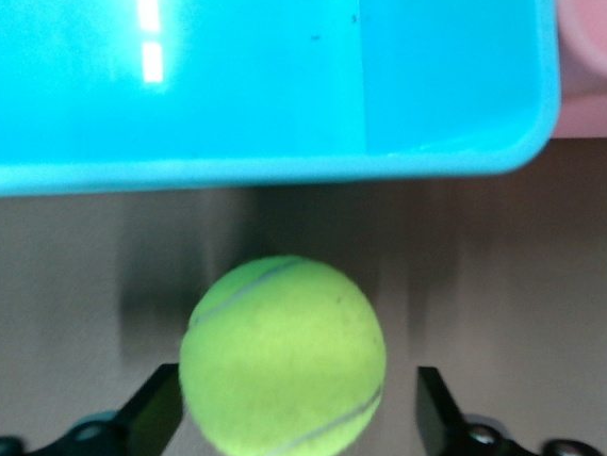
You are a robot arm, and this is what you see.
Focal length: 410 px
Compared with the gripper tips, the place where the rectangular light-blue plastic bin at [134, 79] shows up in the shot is higher.
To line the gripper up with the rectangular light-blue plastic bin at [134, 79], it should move 6.8 cm to the left and 11.8 cm up.
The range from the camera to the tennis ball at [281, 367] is 11.3 cm.
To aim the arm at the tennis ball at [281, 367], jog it 0.3 cm to the left and 2.7 cm up.
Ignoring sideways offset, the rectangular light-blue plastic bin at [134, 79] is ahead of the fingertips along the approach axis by 1.5 cm.
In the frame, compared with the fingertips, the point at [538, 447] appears lower.
